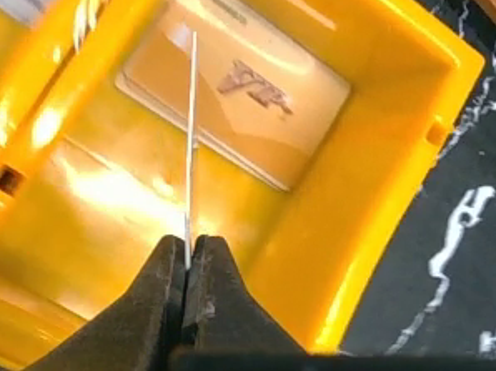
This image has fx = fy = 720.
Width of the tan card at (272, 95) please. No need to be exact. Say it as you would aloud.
two inches

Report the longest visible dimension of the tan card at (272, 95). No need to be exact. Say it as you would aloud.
three inches

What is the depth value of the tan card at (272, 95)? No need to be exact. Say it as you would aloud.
twelve inches

